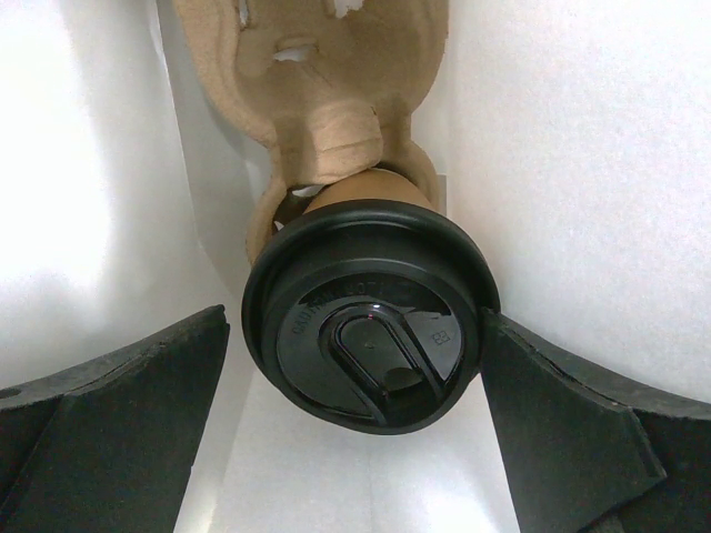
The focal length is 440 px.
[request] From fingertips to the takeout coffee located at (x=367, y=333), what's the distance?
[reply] About 0.7 inches.
